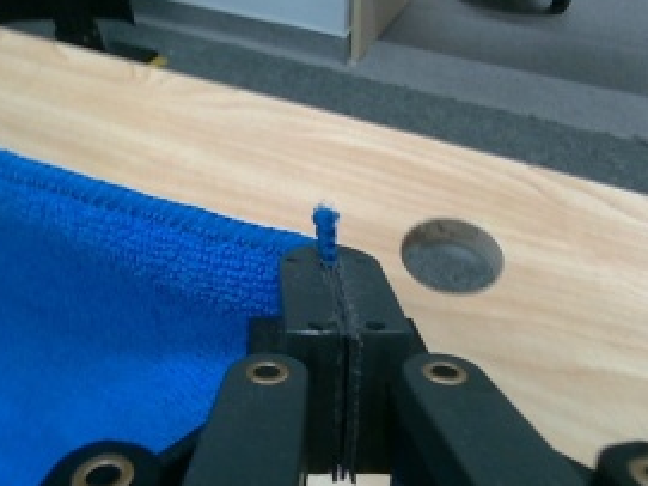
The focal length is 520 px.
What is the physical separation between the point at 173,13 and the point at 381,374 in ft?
6.072

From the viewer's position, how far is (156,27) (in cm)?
168.4

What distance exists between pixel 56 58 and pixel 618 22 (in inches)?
66.07

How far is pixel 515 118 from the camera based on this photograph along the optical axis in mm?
1310

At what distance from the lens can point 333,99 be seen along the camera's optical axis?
137.8cm

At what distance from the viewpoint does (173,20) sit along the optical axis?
1.696 metres

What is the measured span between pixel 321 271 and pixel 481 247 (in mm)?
194

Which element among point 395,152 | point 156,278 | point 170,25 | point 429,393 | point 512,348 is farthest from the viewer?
point 170,25

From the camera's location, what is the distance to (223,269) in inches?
4.04

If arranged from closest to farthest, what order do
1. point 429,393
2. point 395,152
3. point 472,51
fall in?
point 429,393 → point 395,152 → point 472,51

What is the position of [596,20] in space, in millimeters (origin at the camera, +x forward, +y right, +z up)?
(1613, 797, 654)

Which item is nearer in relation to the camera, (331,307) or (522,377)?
(331,307)

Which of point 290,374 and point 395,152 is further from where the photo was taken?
point 395,152

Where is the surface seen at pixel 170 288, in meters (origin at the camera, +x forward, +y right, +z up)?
(0.111, -0.033, -0.010)

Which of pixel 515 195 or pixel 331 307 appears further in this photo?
pixel 515 195

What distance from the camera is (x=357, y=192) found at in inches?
11.73

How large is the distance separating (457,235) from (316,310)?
0.207 meters

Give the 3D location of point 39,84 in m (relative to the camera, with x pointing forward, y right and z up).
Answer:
(0.381, -0.218, 0.121)

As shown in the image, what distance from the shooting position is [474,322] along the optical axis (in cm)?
24.1

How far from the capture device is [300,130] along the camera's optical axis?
337mm

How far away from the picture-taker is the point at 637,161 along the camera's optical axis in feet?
3.950

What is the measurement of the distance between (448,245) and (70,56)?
33.9 centimetres

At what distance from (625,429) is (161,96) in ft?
1.090
